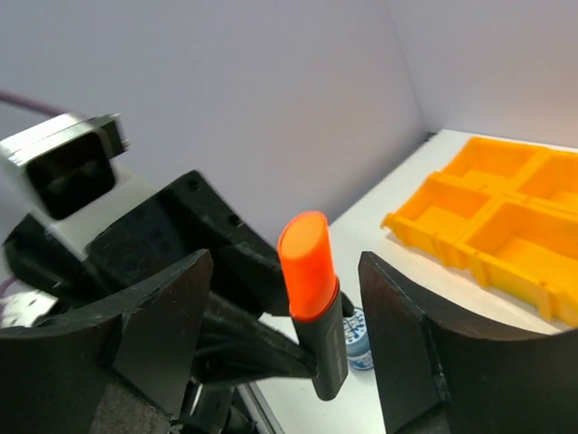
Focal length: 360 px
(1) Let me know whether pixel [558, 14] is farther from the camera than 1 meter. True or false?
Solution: false
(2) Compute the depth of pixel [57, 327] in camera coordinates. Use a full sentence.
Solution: Pixel [57, 327] appears at a camera distance of 0.070 meters.
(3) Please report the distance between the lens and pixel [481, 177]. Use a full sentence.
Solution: Pixel [481, 177] sits 0.688 meters from the camera.
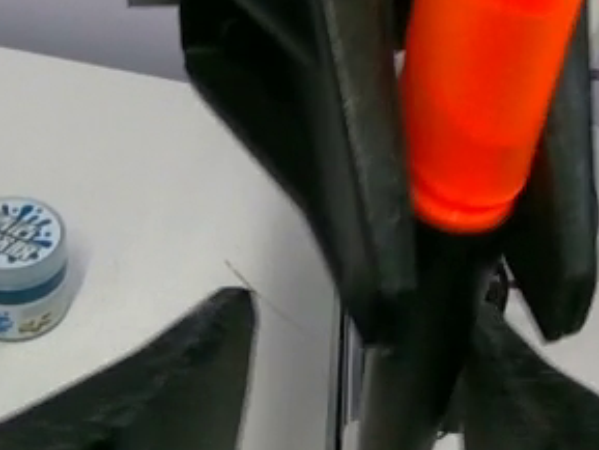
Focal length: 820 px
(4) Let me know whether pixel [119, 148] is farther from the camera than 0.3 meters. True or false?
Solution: true
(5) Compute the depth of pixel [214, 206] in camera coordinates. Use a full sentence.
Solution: Pixel [214, 206] appears at a camera distance of 0.664 meters.
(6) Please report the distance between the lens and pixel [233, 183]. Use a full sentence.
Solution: Pixel [233, 183] sits 0.688 meters from the camera.
